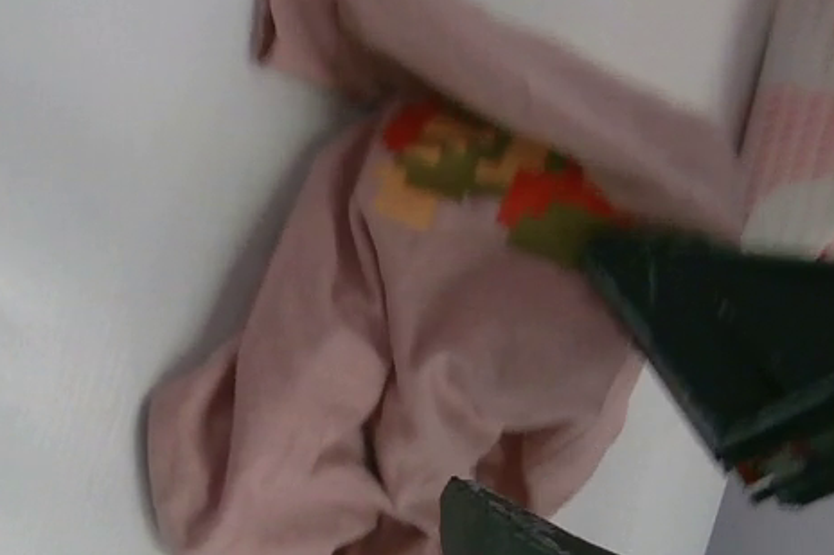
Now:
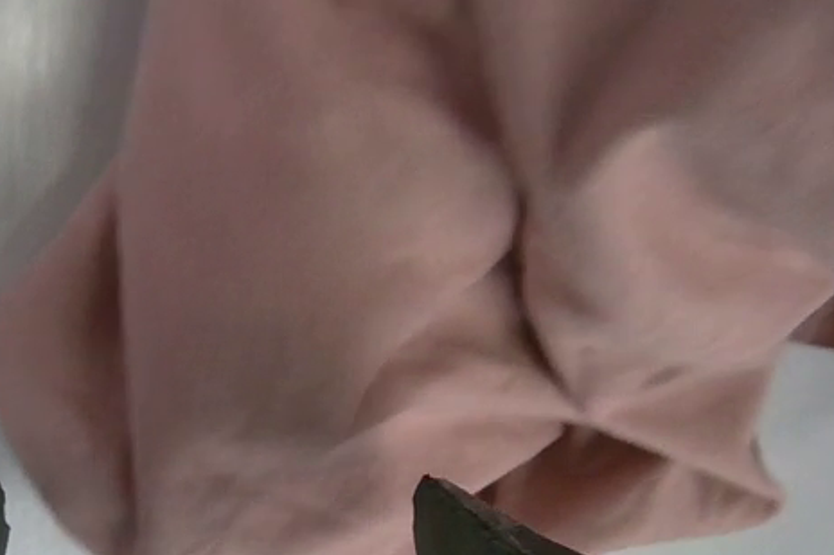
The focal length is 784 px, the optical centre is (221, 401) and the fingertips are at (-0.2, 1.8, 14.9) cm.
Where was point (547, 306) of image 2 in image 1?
[387, 437]
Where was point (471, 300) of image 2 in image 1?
[358, 436]
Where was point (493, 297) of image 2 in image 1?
[361, 435]
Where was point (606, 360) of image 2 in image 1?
[409, 471]
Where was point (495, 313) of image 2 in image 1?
[361, 443]
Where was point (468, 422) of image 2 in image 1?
[343, 502]
